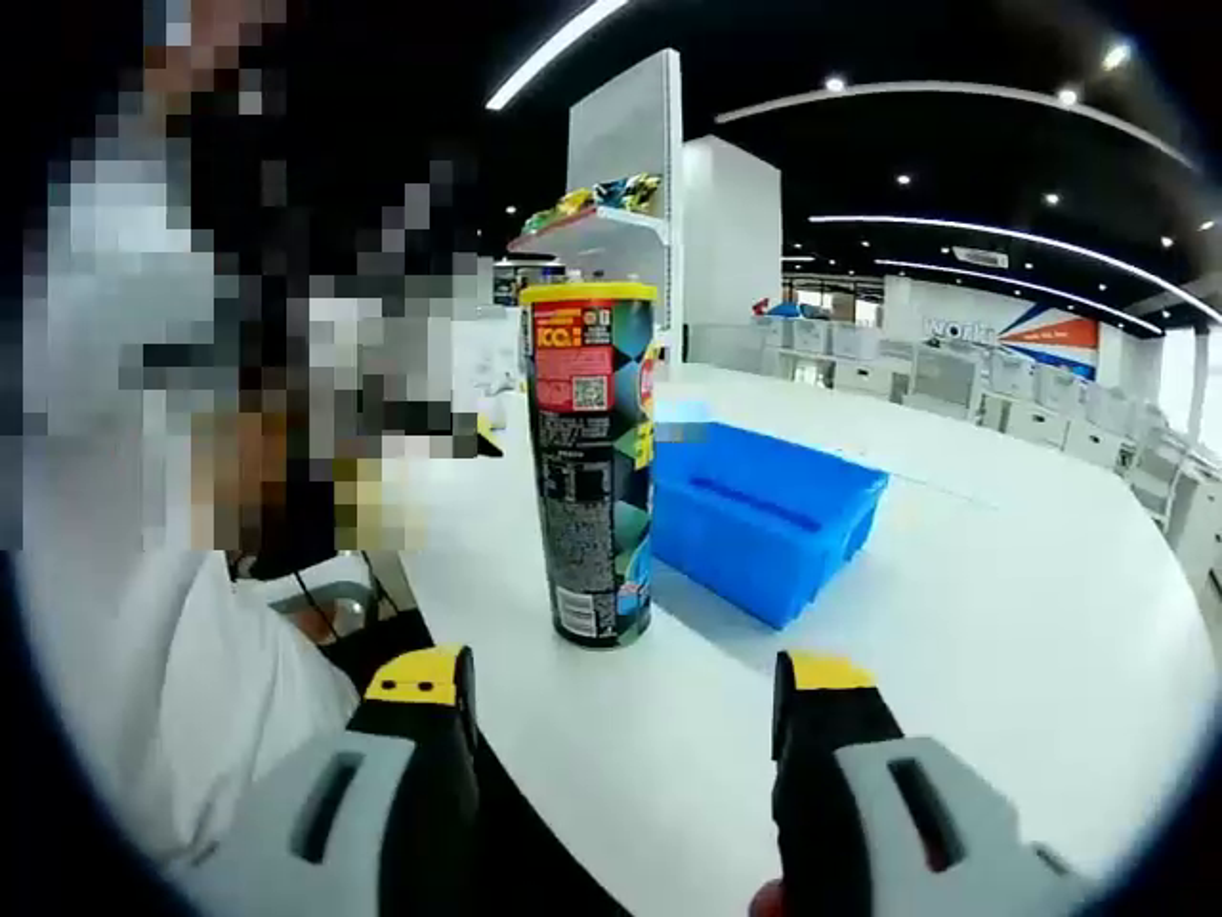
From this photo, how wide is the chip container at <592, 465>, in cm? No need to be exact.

6

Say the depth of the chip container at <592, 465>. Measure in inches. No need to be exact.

7

